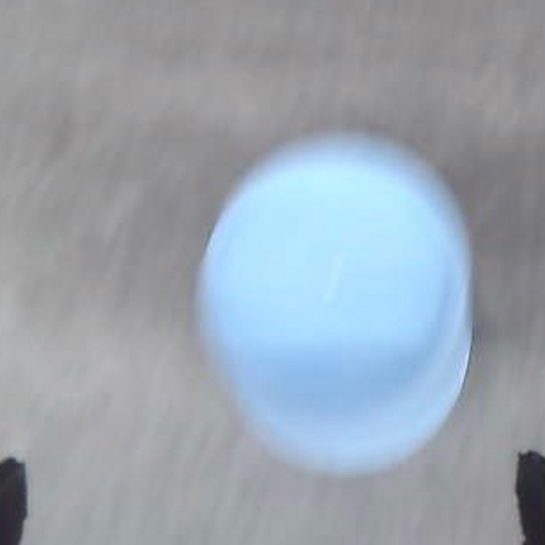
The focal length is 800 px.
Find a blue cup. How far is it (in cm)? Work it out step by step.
Location: (337, 280)
Edges: (199, 304), (469, 304)
Apparent span = 469 - 199 = 270 px
Physical span: about 5.8 cm
Depth = focal length * physical span / apparent span = 800 * 5.8 / 270 = 17.2 cm
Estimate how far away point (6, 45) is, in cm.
30.6
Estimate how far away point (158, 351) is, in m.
0.279
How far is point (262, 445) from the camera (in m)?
0.270
